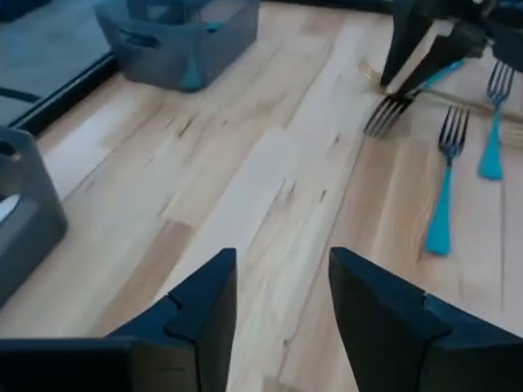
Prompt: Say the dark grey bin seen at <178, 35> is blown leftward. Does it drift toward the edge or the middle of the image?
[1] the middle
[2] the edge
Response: [2] the edge

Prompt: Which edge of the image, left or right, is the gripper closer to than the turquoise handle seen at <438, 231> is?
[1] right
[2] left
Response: [2] left

